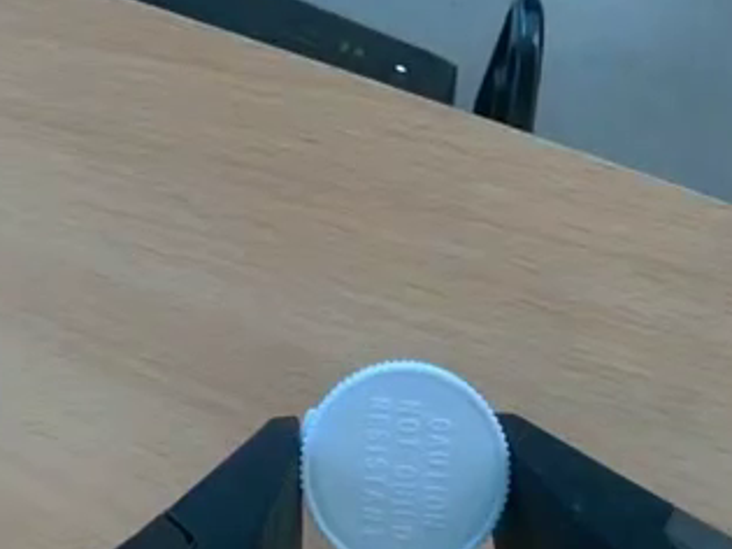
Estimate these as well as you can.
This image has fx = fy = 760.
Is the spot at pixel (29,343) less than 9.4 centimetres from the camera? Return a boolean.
false
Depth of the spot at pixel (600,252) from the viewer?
16.4 centimetres
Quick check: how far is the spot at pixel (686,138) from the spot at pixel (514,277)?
113.1 centimetres
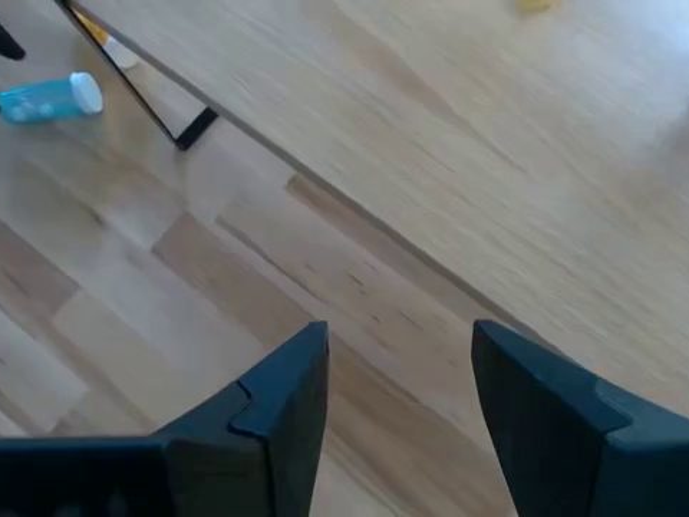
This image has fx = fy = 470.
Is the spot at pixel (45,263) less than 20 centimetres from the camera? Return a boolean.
false
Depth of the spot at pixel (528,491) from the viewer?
7.8 centimetres
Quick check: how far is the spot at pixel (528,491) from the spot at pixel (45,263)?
34.1 centimetres
